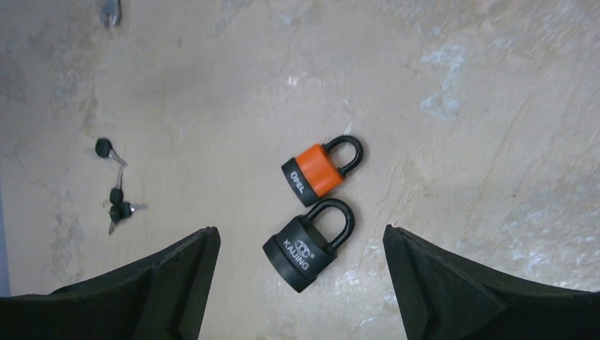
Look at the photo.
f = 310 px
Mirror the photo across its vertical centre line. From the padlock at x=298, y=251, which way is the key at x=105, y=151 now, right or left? Right
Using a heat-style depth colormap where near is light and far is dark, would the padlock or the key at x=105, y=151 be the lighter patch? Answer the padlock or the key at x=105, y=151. The padlock
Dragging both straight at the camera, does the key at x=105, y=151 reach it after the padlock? Yes
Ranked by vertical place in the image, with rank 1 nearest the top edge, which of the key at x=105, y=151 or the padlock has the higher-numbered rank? The padlock
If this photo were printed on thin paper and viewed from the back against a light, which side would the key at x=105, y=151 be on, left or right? Right
